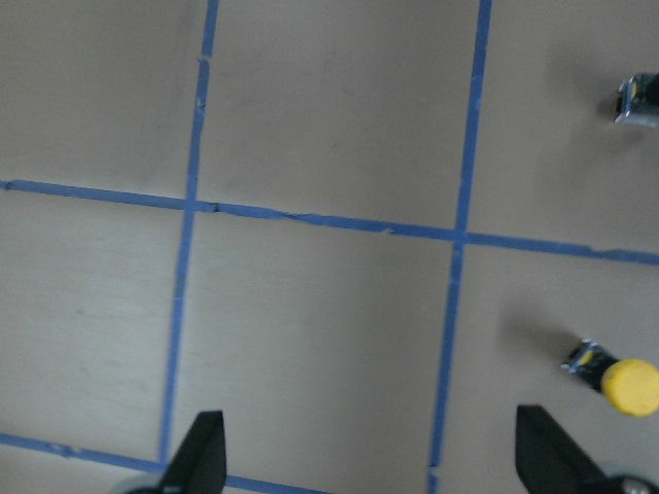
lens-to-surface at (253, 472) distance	423mm
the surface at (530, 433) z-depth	134mm
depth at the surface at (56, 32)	444mm
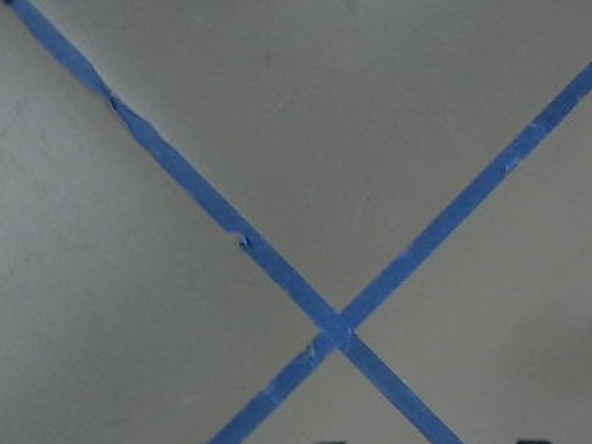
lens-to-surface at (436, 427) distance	313mm
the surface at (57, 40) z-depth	346mm
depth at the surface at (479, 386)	316mm
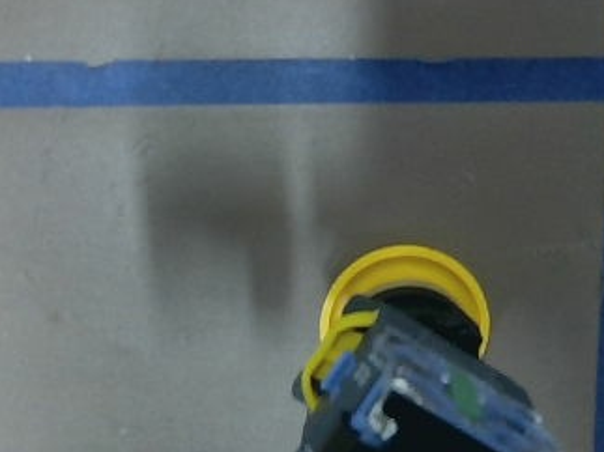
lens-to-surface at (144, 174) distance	196mm
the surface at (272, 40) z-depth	185mm
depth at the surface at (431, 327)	175mm
